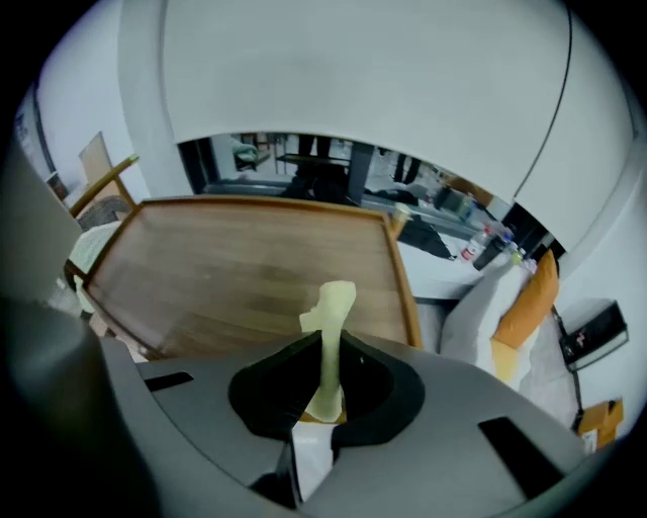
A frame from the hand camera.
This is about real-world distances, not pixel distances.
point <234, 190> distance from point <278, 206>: 725 mm
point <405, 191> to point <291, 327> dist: 1107 mm
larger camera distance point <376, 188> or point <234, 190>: Point <376, 188>
